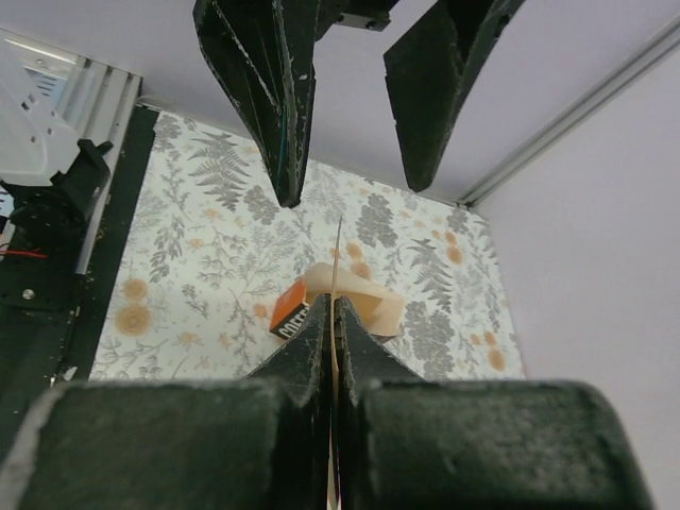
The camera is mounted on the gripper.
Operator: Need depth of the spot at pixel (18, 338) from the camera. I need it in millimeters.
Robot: 436 mm
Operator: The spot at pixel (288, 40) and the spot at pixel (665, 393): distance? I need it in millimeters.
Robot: 700 mm
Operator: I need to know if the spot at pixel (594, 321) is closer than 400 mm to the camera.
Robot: no
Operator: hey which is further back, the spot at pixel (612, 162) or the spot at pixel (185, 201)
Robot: the spot at pixel (612, 162)
